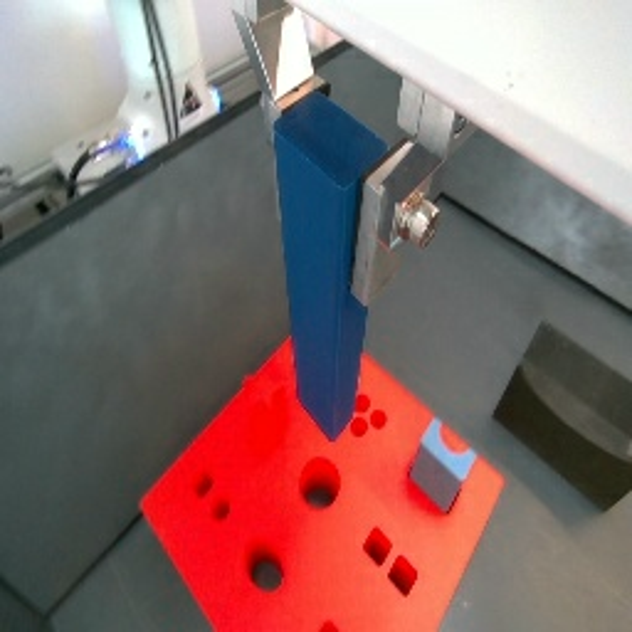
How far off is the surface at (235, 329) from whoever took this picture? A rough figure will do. The scene depth at the surface at (235, 329) is 17 inches.
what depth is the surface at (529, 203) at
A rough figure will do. Looking through the camera, the surface at (529, 203) is about 22 inches away.
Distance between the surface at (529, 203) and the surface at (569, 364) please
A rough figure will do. Measured in 3D, the distance from the surface at (529, 203) to the surface at (569, 364) is 8 inches.
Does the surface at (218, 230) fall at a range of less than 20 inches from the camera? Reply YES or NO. YES
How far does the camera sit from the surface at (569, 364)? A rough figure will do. In camera coordinates, the surface at (569, 364) has a depth of 17 inches.
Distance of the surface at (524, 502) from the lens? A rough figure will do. The surface at (524, 502) is at a depth of 15 inches.
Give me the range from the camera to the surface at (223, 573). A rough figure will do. Along the camera's viewing axis, the surface at (223, 573) is 12 inches out.
